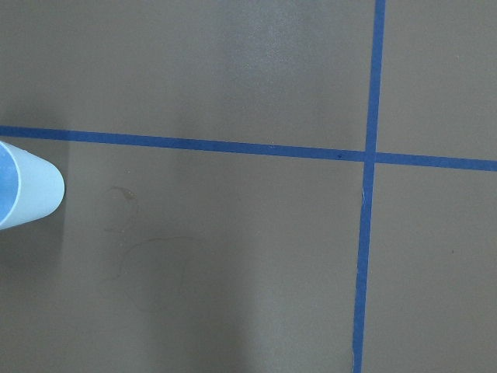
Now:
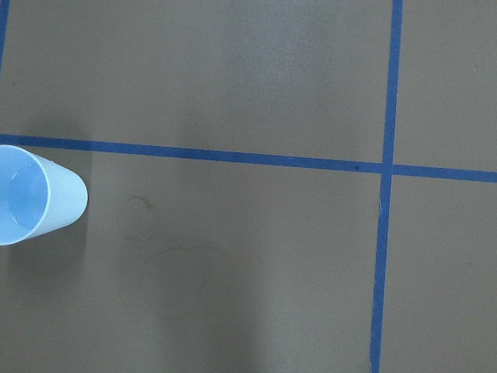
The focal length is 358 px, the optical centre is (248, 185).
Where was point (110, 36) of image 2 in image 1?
[36, 15]
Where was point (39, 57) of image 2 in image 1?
out of view
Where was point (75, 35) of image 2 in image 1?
out of view
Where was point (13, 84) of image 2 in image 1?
out of view
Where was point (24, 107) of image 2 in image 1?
out of view
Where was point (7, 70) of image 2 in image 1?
out of view
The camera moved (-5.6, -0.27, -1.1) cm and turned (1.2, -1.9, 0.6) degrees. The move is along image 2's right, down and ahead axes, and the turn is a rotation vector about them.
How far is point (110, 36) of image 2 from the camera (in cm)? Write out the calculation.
Same point in image 1: (36, 15)
Lens distortion: small
Without the rotation = (36, 15) rotated by (-1.2, 1.9, -0.6) degrees = (52, 29)
Disparity in x = 52 − 110 = -58 px
Pixels from centre = 52 − 248 = -196 px
Depth = (focal length × move right − pixels from centre × move ahead) ÷ disparity = (358 × (-5.6) − (-196) × (-1.1)) ÷ (-58) = (-2004.8 − 215.6) ÷ (-58) = -2220.4 ÷ (-58) = 38.3 cm
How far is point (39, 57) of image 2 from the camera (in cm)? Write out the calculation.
Same point in image 1: out of view, so can't triangulate
Estimated depth ≈ 37.7 cm
